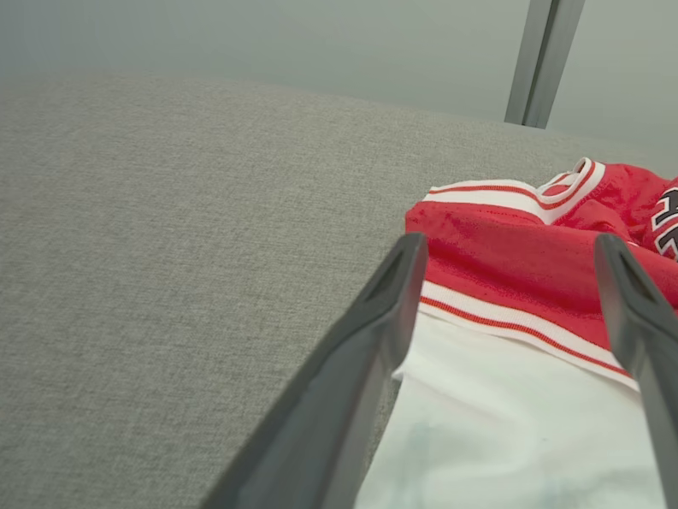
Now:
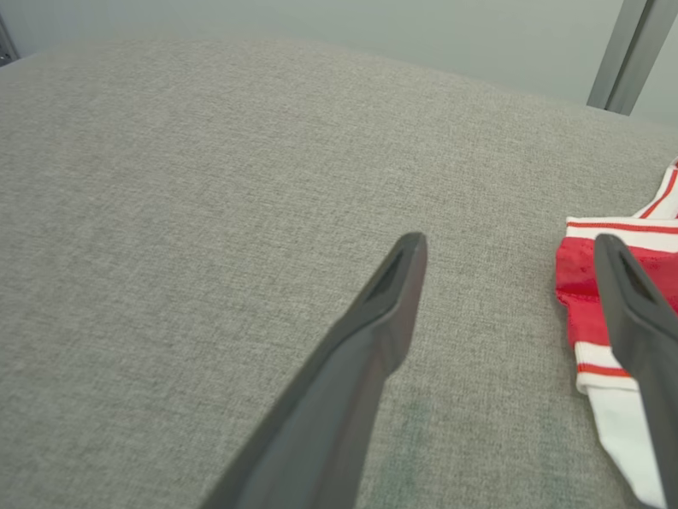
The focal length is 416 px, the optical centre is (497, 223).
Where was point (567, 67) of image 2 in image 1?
[481, 86]
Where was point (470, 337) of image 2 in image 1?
hidden
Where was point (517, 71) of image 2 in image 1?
[435, 93]
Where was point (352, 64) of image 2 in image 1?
[259, 97]
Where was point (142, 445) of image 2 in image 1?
[55, 439]
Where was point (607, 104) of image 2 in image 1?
[523, 118]
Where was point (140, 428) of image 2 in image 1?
[53, 425]
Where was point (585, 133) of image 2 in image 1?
[480, 144]
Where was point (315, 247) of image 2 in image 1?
[215, 261]
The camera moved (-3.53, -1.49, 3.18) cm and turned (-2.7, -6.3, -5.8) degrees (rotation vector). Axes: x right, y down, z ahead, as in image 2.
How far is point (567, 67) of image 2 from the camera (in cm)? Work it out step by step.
In image 1: (481, 86)
Lens distortion: small
With the camera's turn undone = (481, 86) rotated by (2.7, 6.3, 5.8) degrees = (542, 65)
Shift in x = 542 − 567 = -25 px
Pixels from centre = 542 − 497 = 45 px
Depth = (focal length × move right − pixels from centre × move ahead) ÷ shift = (416 × (-3.53) − 45 × 3.18) ÷ (-25) = (-1468.48 − 143.1) ÷ (-25) = -1611.58 ÷ (-25) = 64.5 cm
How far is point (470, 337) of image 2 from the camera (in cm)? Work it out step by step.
In image 1: hidden, so can't triangulate
Depth ≈ 16.8 cm
